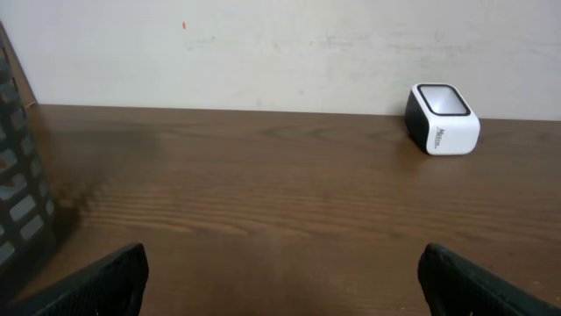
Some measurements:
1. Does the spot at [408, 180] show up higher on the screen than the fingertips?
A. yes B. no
A. yes
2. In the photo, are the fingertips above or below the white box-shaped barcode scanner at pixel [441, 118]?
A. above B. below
B. below
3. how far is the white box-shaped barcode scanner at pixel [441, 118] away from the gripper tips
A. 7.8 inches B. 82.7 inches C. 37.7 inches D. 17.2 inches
D. 17.2 inches
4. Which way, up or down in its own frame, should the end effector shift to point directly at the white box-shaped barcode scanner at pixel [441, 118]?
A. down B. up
A. down
